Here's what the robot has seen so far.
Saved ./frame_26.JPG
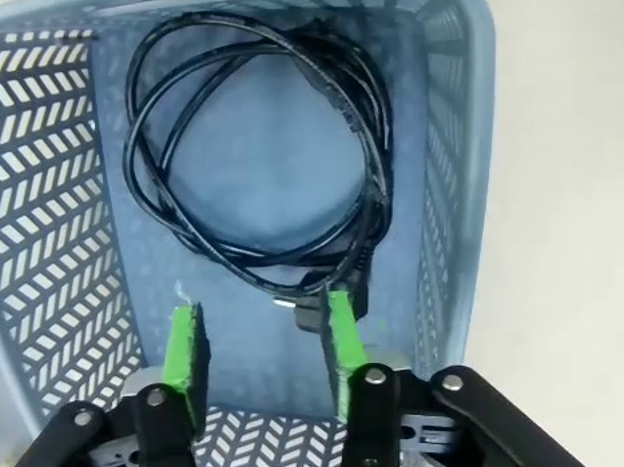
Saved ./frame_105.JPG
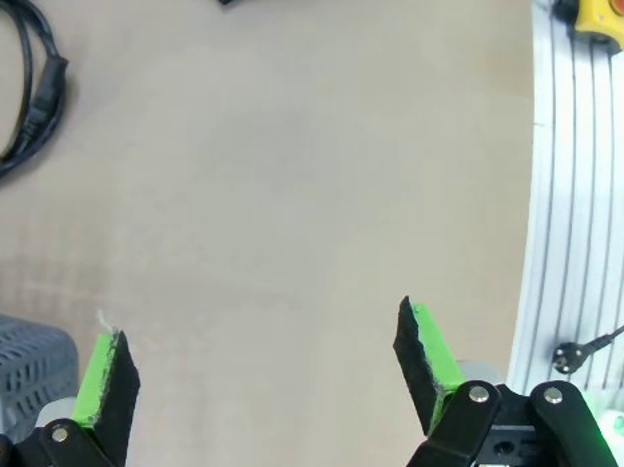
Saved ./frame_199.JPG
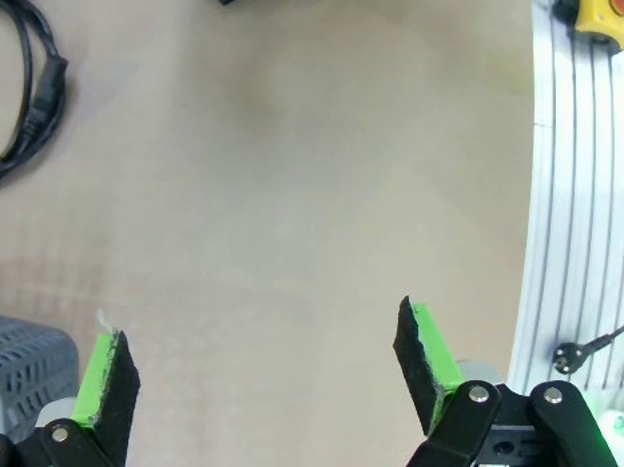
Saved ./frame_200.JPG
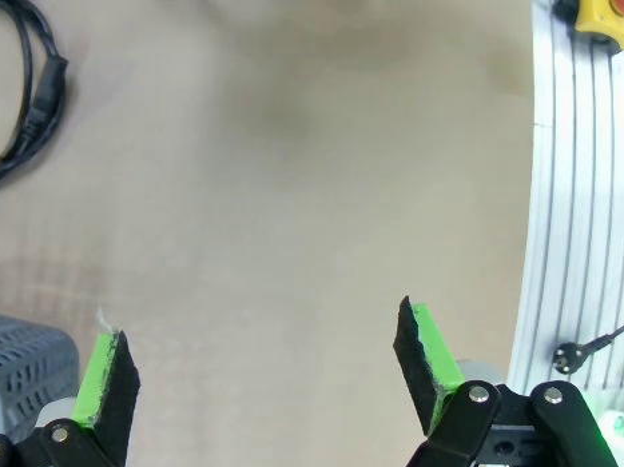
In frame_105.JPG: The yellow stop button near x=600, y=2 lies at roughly 44 centimeters from the camera.
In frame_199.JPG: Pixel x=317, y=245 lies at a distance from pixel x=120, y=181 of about 14 centimeters.
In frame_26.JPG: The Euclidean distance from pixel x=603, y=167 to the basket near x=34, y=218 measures 32 centimeters.
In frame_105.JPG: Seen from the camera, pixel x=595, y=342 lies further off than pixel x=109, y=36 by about 15 centimeters.
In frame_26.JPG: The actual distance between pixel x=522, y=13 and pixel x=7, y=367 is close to 33 centimeters.
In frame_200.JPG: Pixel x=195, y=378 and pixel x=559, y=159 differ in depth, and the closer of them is pixel x=195, y=378.
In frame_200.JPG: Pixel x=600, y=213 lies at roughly 50 centimeters from the camera.
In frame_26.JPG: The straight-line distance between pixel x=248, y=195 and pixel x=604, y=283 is 23 centimeters.
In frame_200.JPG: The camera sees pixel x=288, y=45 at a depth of 32 centimeters.
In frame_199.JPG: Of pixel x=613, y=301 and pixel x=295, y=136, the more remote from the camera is pixel x=613, y=301.
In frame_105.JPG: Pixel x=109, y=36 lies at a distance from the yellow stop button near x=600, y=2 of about 52 centimeters.
